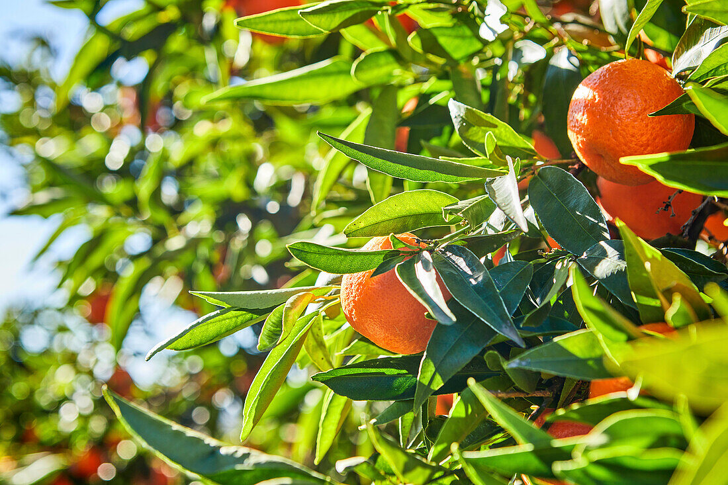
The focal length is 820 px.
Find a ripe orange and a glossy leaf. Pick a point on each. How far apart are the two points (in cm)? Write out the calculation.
Ripe orange: at (625, 118), depth: about 42.6 cm
Glossy leaf: at (408, 163), depth: about 41.4 cm
Difference across the image: about 11.6 cm
Depth difference = 42.6 - 41.4 = 1.2 cm
Distance = sqrt(difference across the image^2 + depth difference^2) = sqrt(11.6^2 + 1.2^2) = 11.7 cm
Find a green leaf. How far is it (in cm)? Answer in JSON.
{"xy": [392, 378], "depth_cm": 42.6}
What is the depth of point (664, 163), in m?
0.352
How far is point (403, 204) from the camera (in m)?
0.430
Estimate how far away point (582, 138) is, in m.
0.445
